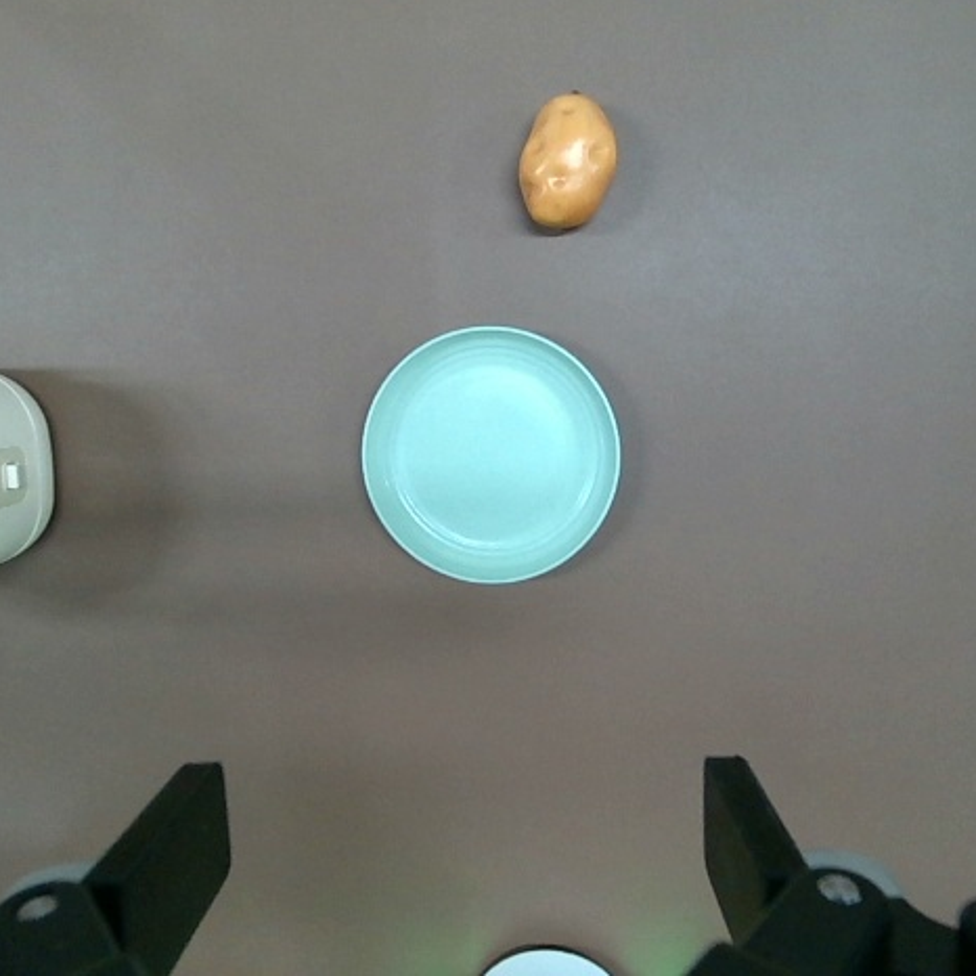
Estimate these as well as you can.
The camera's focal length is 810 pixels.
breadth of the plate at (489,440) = 196 mm
